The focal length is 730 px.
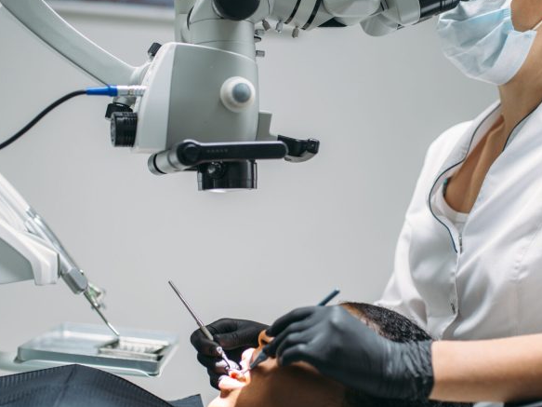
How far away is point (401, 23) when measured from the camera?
104 centimetres

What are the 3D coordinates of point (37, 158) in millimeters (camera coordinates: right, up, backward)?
(-692, 134, -2207)

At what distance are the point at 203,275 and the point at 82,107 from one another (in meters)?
0.62

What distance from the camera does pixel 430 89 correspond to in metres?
2.35

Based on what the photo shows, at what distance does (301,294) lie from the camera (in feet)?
7.61

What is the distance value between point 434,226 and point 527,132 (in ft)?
0.81

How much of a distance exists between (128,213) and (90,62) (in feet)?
3.97

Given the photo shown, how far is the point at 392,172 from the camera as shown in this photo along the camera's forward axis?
2.35 metres

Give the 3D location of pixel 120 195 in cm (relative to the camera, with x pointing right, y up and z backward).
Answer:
(-45, 3, -223)

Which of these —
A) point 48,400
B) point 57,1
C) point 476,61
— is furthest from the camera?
point 57,1

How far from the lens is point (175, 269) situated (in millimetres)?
2256

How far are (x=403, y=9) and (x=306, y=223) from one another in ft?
4.37

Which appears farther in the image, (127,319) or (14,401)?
(127,319)

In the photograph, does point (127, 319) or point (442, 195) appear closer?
point (442, 195)

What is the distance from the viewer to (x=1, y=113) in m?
2.17

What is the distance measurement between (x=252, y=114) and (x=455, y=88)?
1561mm

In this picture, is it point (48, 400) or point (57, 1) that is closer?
point (48, 400)

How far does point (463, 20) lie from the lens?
1224 millimetres

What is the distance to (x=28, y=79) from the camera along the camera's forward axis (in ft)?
7.14

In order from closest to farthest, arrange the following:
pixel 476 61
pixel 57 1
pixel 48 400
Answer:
pixel 48 400
pixel 476 61
pixel 57 1

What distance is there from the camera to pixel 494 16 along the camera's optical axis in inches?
46.7

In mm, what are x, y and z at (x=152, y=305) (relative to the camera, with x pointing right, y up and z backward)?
(-360, -308, -2256)

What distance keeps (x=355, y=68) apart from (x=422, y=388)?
158 cm
